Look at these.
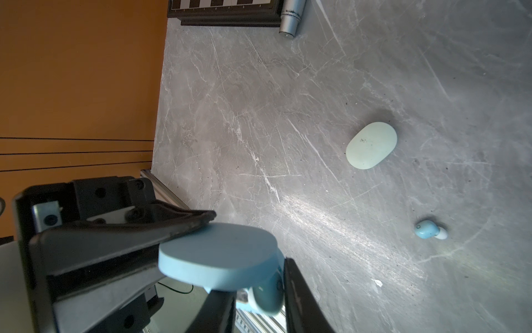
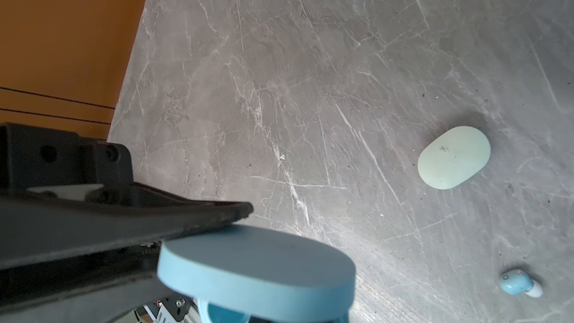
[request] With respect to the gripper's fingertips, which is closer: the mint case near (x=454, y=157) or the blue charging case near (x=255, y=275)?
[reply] blue charging case
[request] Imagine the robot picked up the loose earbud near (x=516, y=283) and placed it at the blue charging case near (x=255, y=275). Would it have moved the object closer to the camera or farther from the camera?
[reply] closer
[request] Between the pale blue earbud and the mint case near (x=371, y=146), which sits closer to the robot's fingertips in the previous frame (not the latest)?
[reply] pale blue earbud
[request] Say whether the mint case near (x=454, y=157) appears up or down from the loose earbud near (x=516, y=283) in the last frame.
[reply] up
